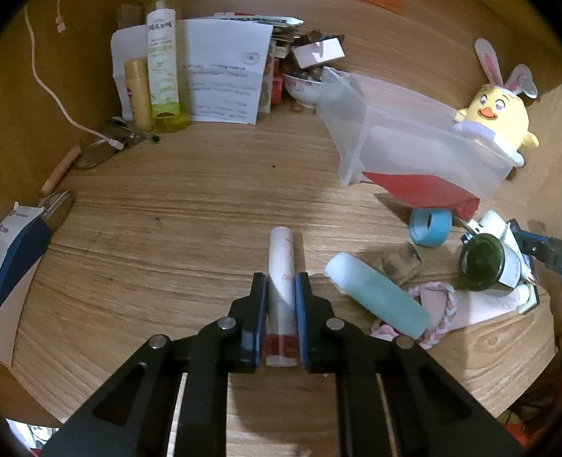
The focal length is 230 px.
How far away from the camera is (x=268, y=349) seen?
9.3 cm

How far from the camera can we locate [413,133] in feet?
0.509

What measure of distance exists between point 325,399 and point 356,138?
0.181m

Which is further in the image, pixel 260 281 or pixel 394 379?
pixel 260 281

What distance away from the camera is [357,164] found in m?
0.183

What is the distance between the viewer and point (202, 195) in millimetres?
176

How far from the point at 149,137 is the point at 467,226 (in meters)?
0.367

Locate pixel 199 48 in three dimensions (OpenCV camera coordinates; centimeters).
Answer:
(-9.4, -20.5, 18.8)

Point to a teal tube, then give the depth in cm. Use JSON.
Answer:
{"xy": [378, 293], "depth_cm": 11.4}

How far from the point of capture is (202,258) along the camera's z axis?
139 mm

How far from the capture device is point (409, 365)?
0.052 metres

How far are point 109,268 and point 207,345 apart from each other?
0.371 feet

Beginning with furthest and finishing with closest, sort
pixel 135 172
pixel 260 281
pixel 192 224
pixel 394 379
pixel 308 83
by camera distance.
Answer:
pixel 308 83 > pixel 135 172 > pixel 192 224 > pixel 260 281 > pixel 394 379

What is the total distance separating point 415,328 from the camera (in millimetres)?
100

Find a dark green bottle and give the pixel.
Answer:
(486, 261)

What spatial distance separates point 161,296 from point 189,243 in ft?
0.136

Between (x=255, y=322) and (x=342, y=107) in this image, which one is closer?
(x=255, y=322)

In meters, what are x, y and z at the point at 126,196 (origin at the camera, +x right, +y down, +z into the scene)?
(-0.138, -0.028, 0.168)

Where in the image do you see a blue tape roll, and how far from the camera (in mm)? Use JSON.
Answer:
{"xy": [429, 227], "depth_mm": 142}

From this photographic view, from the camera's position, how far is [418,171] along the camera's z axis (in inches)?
7.58
